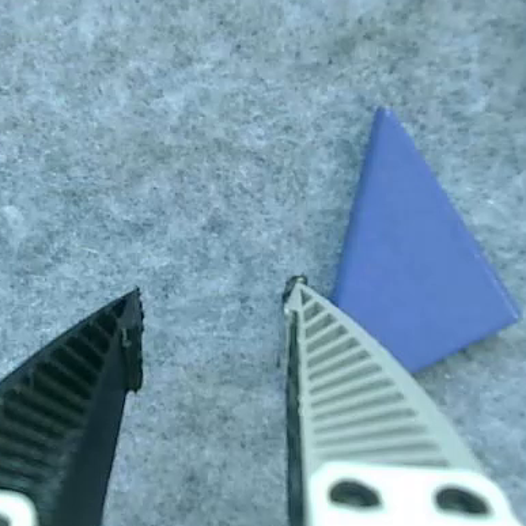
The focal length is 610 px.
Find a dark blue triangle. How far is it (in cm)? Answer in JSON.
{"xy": [417, 284], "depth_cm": 11.6}
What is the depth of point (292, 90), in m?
0.122
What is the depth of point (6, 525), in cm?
7.0
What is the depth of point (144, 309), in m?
0.136
